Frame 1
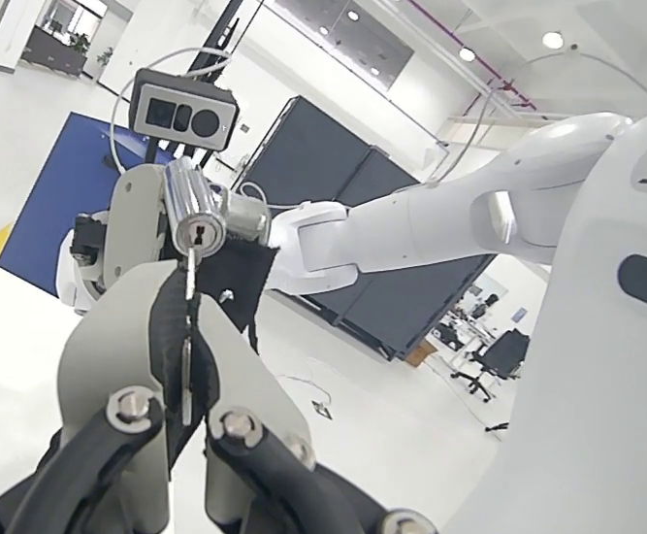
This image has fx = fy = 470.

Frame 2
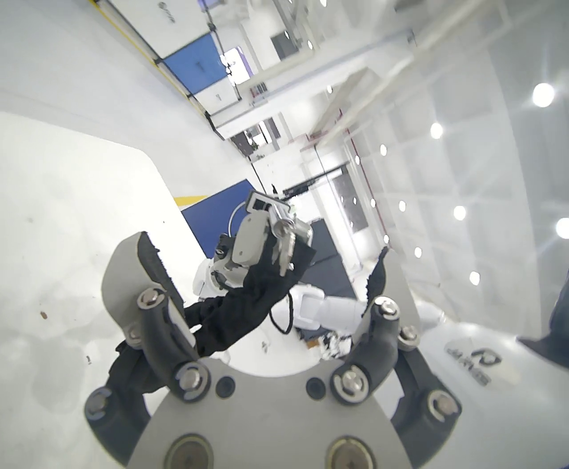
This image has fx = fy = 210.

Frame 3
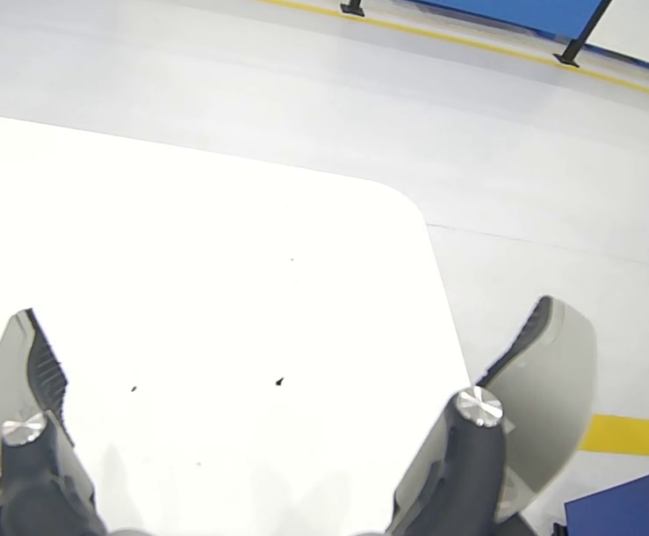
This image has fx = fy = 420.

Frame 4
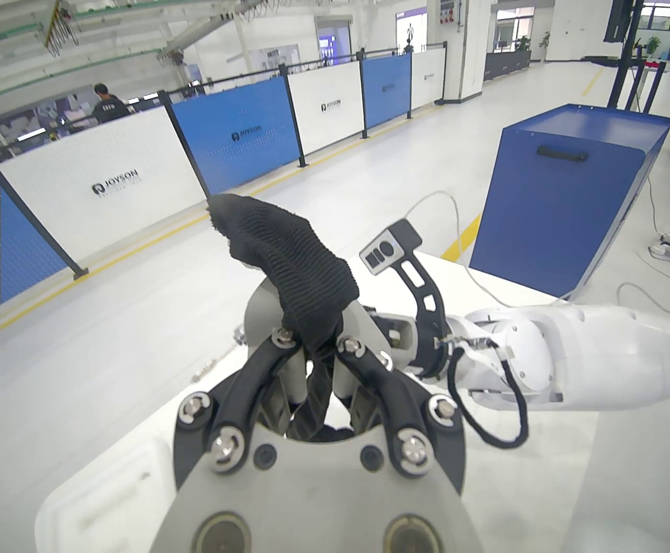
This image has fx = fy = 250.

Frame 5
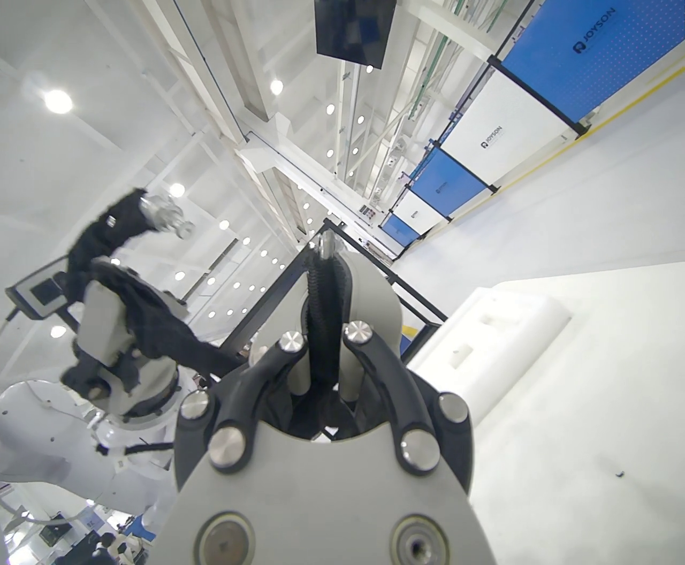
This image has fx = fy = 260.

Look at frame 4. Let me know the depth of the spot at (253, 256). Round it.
10 centimetres.
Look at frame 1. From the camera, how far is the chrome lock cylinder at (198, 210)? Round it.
16 centimetres.
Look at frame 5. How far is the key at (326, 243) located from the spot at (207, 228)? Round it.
600 centimetres.
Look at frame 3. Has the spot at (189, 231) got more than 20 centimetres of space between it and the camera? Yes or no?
Yes.
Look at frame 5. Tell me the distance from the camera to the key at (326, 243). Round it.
11 centimetres.
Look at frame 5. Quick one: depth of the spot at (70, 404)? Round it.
39 centimetres.
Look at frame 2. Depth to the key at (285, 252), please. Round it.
19 centimetres.
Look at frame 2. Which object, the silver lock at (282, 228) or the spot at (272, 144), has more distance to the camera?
The spot at (272, 144).
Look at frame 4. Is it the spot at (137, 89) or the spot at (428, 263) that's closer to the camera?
The spot at (428, 263).
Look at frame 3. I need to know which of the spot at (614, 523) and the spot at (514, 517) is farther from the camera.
The spot at (614, 523).
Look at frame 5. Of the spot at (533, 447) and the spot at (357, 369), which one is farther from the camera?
The spot at (533, 447).
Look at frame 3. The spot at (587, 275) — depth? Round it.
152 centimetres.
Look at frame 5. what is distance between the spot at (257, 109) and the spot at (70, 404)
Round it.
489 centimetres.
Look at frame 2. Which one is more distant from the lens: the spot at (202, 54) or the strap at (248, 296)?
The spot at (202, 54).
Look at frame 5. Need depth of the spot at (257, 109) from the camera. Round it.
417 centimetres.
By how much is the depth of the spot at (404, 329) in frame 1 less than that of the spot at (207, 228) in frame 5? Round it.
97 centimetres.
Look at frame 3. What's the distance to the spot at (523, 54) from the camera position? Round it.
281 centimetres.
